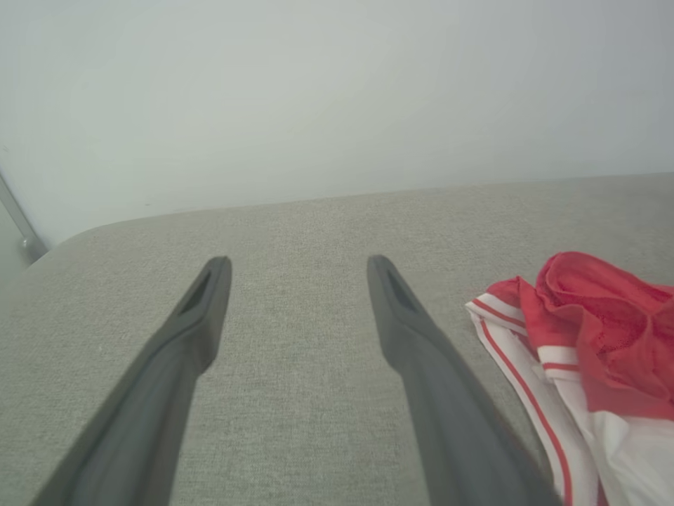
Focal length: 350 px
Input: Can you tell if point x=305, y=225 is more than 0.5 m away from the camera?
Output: No.
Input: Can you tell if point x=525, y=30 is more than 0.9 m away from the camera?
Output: No.
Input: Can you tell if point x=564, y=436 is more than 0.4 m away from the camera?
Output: No.
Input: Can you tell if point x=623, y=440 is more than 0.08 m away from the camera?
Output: Yes.
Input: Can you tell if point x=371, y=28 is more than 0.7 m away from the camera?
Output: No.
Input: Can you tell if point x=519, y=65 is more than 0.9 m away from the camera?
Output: No.
